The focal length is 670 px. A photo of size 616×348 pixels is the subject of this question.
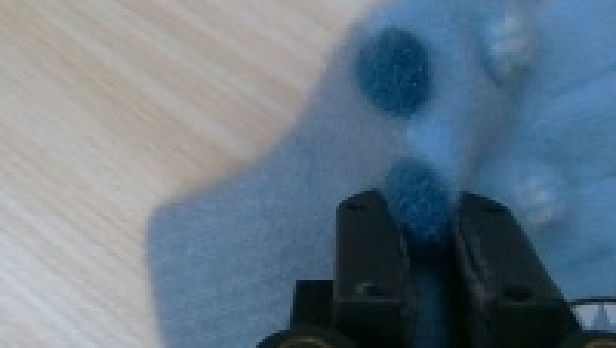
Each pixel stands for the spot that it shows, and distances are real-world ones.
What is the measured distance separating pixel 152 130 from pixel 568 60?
0.084 m

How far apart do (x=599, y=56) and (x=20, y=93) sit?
115mm

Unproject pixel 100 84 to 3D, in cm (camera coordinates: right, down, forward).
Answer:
(-4.4, -1.9, 14.5)

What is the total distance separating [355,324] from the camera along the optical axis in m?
0.069

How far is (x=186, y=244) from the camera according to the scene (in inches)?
5.07

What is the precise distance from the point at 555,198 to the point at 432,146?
0.88 inches

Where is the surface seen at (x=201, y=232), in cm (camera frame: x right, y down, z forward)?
(-1.9, 1.1, 12.2)

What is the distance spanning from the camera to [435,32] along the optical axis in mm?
89

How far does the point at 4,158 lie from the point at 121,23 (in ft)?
0.124

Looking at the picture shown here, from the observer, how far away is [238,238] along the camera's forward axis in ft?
0.362

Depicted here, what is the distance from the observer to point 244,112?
0.463 feet

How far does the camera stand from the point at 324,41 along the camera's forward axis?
0.142 meters

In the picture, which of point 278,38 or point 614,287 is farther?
point 278,38

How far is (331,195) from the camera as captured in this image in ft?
0.321

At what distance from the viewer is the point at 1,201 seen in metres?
0.143

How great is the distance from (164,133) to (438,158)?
7.3cm

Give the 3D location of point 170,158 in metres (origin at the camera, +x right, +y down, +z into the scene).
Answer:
(-0.028, -0.003, 0.141)

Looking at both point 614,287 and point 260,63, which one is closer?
point 614,287

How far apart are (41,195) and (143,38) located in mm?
39

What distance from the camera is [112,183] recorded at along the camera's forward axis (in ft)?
0.465
